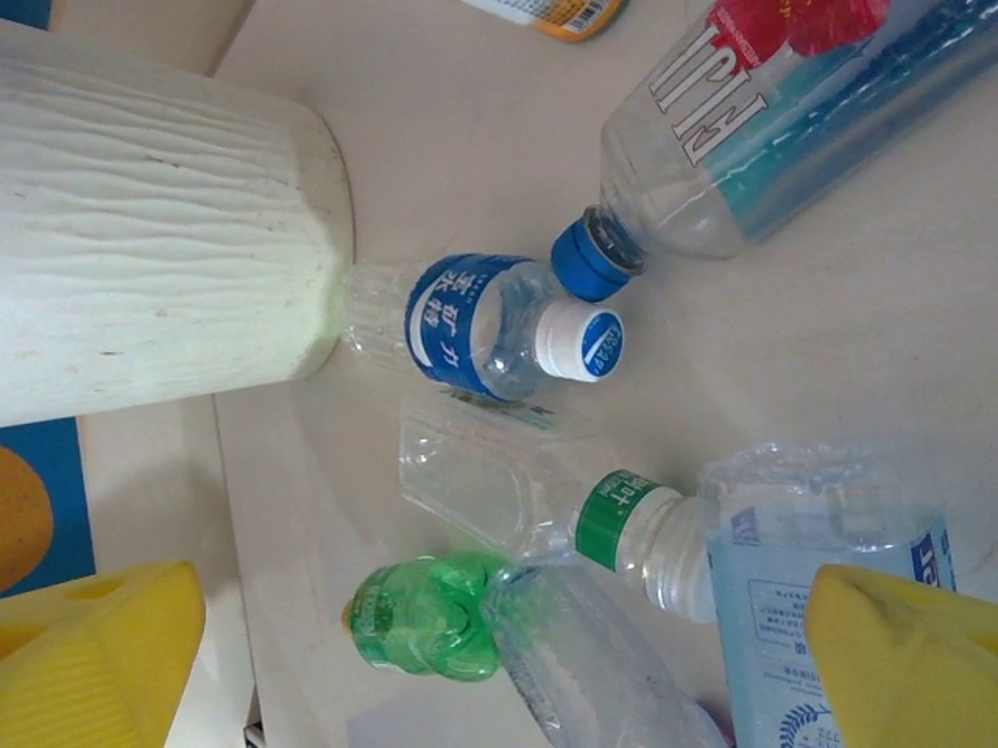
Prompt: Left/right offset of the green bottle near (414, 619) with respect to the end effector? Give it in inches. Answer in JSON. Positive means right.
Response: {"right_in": -1.7}

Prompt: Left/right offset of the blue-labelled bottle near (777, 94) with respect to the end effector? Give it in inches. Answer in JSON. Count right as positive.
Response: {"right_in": 2.8}

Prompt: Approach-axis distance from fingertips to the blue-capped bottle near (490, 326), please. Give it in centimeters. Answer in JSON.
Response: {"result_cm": 16.0}

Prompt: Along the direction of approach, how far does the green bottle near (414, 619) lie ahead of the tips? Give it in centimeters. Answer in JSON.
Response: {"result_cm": 14.8}

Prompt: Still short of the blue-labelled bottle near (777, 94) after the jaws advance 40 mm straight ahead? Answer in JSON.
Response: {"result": true}

